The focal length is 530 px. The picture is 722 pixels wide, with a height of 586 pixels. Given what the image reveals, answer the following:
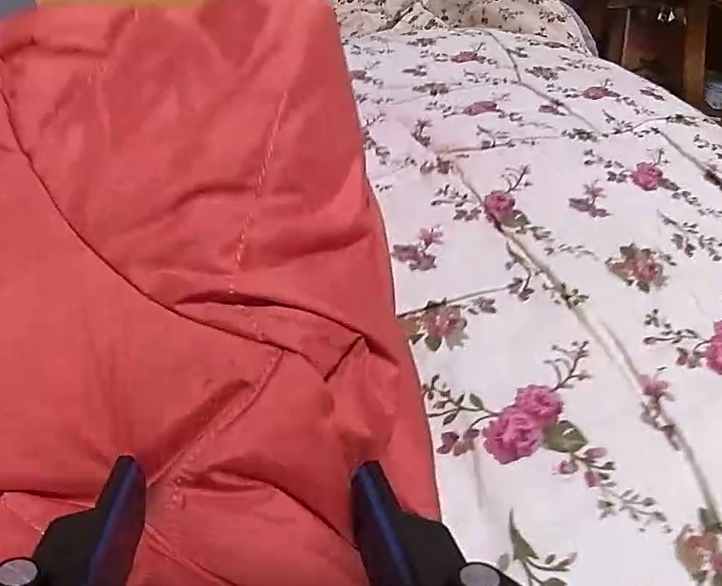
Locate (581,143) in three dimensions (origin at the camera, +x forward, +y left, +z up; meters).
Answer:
(0.287, -0.133, 0.089)

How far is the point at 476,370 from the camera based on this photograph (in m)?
0.17

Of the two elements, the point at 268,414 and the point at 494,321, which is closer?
the point at 268,414

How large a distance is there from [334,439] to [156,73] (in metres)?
0.12

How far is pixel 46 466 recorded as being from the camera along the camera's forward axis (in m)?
0.10

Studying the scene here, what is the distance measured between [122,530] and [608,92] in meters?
0.40

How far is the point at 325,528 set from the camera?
101mm

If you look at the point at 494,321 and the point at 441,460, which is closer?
the point at 441,460

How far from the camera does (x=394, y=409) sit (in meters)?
0.12

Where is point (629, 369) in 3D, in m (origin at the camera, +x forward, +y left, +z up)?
(0.165, -0.094, -0.023)

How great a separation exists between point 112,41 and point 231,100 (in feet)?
0.20

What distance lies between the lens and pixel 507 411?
158 mm

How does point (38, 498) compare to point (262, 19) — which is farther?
point (262, 19)

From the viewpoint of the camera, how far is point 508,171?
0.875ft

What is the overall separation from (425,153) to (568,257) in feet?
0.36

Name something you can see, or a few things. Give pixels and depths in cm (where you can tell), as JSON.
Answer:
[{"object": "floral quilt", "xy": [636, 333], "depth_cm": 17.8}, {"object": "wooden desk", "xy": [670, 5]}, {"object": "jacket", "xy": [75, 289], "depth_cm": 11.6}]

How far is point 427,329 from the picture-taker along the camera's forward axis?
0.19 metres

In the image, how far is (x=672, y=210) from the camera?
23.5 cm
